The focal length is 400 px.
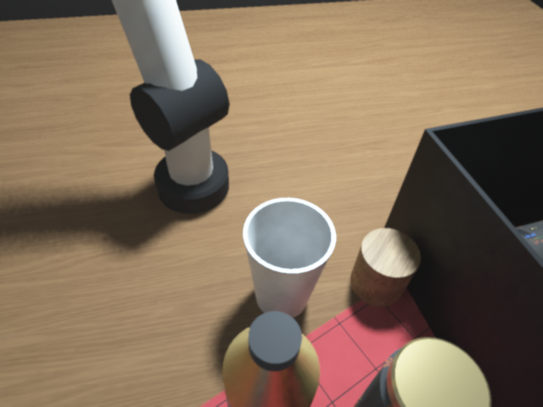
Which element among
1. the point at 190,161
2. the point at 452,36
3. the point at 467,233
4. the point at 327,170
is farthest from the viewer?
the point at 452,36

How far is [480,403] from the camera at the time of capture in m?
0.242

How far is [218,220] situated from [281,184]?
101 millimetres

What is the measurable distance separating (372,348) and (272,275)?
14.6 centimetres

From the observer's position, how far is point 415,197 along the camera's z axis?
39.4cm

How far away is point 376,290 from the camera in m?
0.408

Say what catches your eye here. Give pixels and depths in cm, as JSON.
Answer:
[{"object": "cylinder", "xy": [384, 266], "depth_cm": 39.0}, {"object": "cup", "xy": [288, 248], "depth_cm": 41.7}, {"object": "bottle", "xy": [271, 365], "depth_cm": 21.8}]

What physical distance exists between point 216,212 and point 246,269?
0.091m

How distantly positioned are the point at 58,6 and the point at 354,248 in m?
0.755

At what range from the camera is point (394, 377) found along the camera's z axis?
0.818 feet

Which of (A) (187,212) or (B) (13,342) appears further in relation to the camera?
(A) (187,212)

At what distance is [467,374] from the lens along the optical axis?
25.2cm

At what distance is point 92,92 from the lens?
65.7 cm

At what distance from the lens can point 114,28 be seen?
0.798 m

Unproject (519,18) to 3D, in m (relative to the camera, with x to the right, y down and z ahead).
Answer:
(0.551, -0.412, 0.898)

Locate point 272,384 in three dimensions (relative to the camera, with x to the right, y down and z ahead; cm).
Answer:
(0.1, 10.5, 23.5)

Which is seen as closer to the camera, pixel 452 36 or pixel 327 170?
pixel 327 170

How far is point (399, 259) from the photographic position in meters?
0.397
